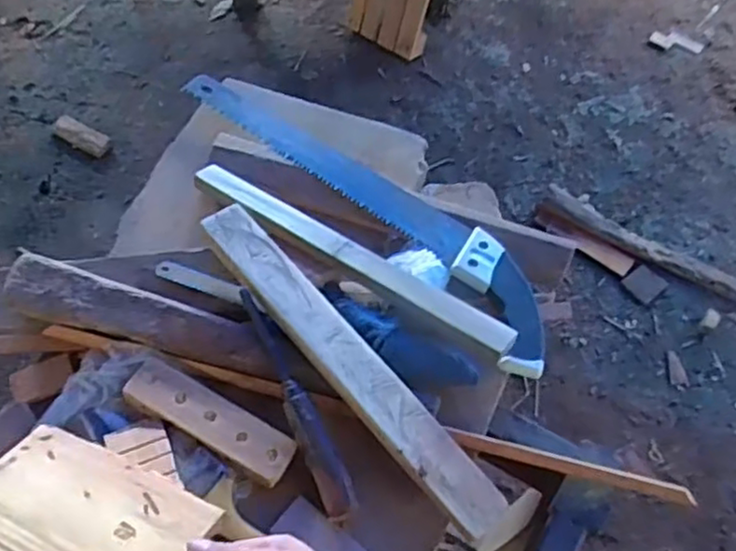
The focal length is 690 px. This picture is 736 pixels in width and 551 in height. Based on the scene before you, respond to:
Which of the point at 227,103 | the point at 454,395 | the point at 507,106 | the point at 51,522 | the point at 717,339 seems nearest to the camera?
the point at 51,522

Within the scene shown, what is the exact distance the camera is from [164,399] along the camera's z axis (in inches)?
24.58

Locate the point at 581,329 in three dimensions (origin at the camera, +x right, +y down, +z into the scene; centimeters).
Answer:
(46.4, 11.8, 149.4)

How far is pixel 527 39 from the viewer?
1.99 m

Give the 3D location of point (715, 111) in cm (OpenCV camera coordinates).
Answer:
(94.3, -44.6, 186.7)

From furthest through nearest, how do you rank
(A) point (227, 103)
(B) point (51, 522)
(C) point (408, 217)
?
1. (A) point (227, 103)
2. (C) point (408, 217)
3. (B) point (51, 522)

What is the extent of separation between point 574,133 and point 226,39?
98.7 cm

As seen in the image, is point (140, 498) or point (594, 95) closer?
point (140, 498)

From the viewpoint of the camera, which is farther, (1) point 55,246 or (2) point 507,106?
(2) point 507,106

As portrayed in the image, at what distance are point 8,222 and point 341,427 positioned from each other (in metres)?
1.25

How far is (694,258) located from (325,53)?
1.10m

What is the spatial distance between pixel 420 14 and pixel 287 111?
111.7 cm

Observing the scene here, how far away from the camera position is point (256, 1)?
1999 millimetres

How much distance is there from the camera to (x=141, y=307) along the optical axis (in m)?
0.64

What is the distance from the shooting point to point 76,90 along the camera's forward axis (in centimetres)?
179.8

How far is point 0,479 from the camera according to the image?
1.813ft

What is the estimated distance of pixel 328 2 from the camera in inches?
79.89

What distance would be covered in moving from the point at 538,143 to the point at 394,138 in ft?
3.50

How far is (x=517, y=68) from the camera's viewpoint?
6.318 feet

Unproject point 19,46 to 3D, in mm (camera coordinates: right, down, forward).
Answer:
(-950, -624, 1877)

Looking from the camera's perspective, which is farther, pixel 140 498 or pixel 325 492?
pixel 325 492

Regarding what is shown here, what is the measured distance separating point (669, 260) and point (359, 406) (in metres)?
1.21

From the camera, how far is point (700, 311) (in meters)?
1.52
